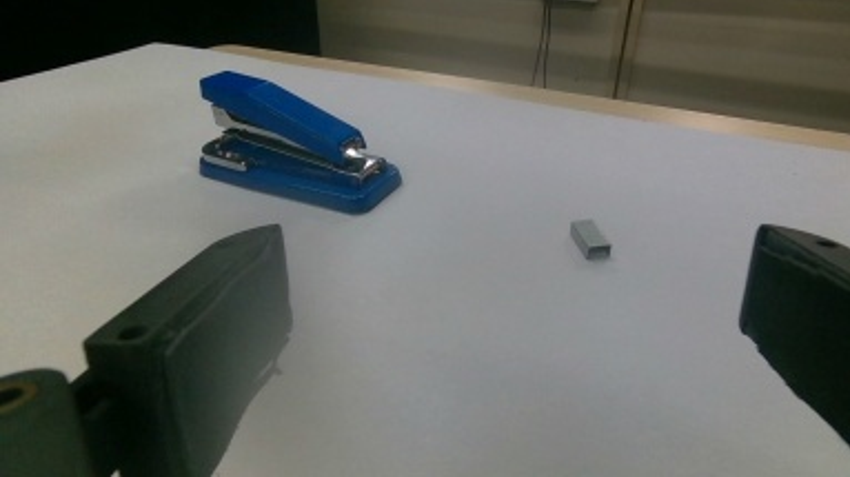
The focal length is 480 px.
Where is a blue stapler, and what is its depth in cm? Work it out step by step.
Pixel: (285, 151)
Endpoints: (221, 125), (396, 169)
Apparent size = √((396 - 221)² + (169 - 125)²) = 180 px
Physical size ≈ 12.2 cm
Distance = focal length · physical size / apparent size = 480 · 12.2 / 180 = 32.5 cm
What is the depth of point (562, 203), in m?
0.292
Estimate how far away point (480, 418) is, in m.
0.171
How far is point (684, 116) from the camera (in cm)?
46.7
